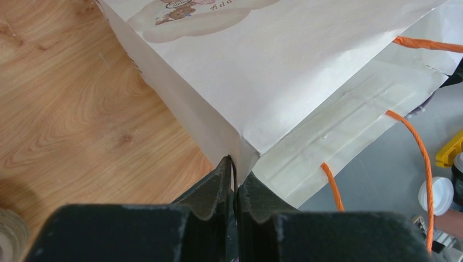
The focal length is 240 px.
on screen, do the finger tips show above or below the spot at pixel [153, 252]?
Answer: above
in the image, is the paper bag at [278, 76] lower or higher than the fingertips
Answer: higher
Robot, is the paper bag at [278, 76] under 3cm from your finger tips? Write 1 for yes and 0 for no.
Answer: 0
